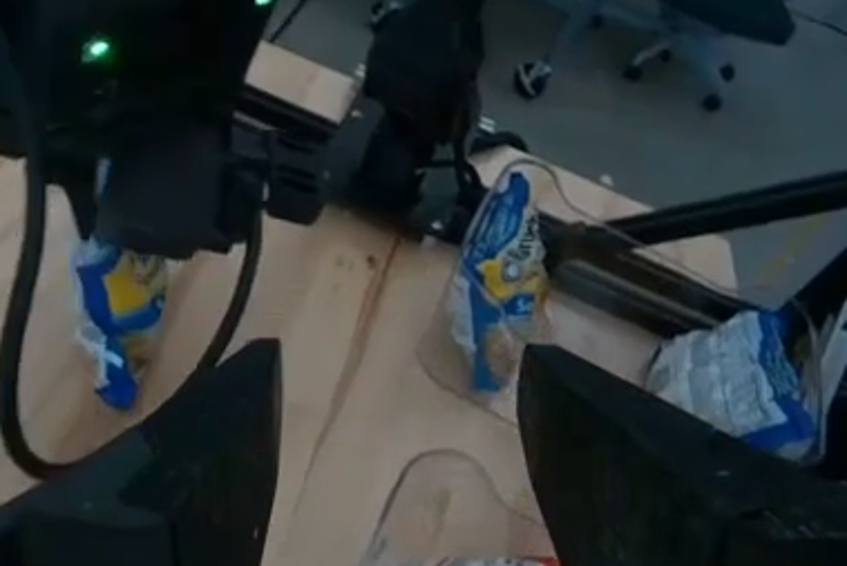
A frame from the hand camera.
From end to end, how long is the blue-and-yellow noodle packet at x=501, y=280?
=> approximately 15.2 centimeters
